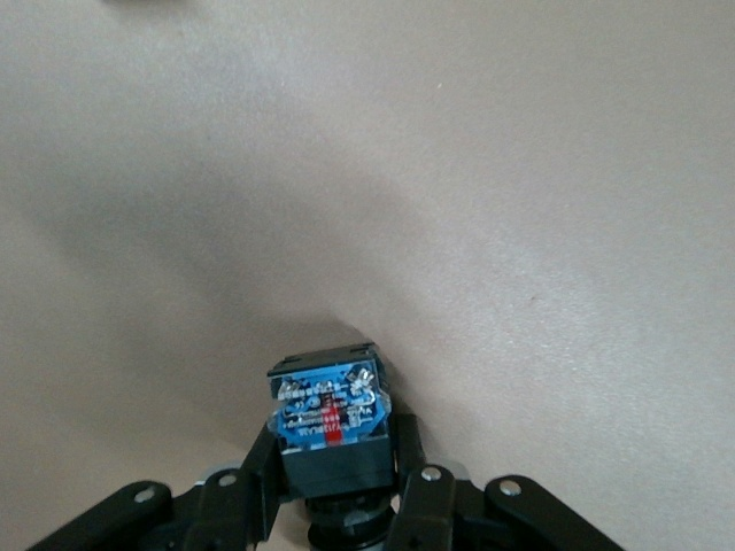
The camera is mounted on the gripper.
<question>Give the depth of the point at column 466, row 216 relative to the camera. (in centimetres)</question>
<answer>~15.6 centimetres.</answer>
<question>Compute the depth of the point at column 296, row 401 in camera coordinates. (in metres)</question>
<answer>~0.132 metres.</answer>
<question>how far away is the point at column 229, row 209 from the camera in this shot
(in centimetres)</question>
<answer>~15.7 centimetres.</answer>
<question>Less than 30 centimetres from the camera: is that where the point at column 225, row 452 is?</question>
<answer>Yes.</answer>
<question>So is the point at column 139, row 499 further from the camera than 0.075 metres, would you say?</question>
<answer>Yes.</answer>
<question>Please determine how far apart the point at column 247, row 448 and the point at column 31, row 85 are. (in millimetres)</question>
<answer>~150 millimetres.</answer>
